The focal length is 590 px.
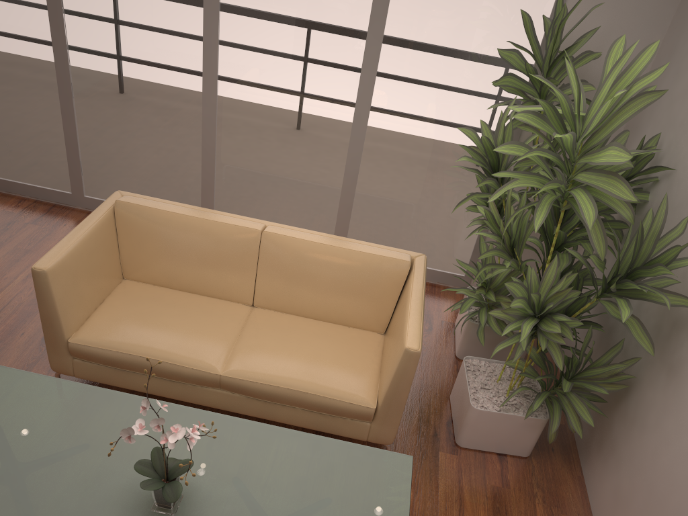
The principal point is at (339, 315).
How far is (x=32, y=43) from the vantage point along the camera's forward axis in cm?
393

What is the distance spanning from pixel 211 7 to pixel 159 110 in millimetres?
793

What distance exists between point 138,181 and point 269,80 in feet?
4.24

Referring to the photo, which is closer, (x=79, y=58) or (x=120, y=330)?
(x=120, y=330)

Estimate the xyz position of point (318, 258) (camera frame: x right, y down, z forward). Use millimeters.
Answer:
(-109, -300, 3111)

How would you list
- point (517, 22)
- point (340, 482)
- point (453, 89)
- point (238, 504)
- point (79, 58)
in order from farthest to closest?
1. point (79, 58)
2. point (453, 89)
3. point (517, 22)
4. point (340, 482)
5. point (238, 504)

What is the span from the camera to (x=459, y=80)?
12.0 feet

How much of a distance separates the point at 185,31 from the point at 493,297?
253 centimetres

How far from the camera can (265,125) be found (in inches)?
158

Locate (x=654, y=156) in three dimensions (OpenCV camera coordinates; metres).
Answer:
(1.68, -0.85, 3.18)

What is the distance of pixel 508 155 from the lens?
9.74 feet

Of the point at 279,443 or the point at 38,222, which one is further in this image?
the point at 38,222

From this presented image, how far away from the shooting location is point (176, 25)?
3.73 m

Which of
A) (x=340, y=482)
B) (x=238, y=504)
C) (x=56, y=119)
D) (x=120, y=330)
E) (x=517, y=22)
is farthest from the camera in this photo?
(x=56, y=119)

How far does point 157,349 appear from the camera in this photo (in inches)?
113

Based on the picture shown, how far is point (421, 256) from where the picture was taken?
3225mm

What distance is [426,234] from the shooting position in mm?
4305

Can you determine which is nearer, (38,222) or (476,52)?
(476,52)

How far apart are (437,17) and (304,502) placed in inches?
112

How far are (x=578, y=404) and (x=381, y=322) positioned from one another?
107 cm

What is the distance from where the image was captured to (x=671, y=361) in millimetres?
2578

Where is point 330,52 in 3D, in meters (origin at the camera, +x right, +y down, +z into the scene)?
(-0.06, -1.64, 3.68)

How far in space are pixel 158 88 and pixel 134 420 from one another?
2.57 m
